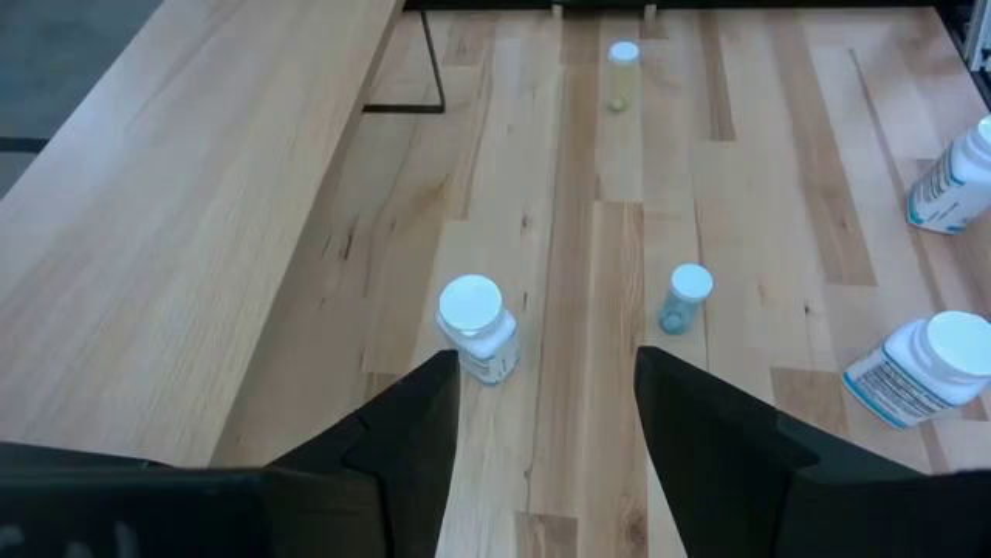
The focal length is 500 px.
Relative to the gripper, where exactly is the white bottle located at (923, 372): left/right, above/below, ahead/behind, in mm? 232 mm right, 90 mm down, 155 mm forward.
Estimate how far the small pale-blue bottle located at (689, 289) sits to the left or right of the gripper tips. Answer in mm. 112 mm right.
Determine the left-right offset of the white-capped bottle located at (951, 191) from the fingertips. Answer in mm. 325 mm right.
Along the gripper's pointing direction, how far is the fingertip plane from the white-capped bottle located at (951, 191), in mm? 276 mm.
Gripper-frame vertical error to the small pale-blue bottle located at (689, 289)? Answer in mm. 59 mm down.
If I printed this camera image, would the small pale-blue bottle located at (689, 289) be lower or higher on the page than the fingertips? Higher.
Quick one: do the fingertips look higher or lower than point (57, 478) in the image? Higher.
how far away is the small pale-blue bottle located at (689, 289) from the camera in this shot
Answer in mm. 326 mm.
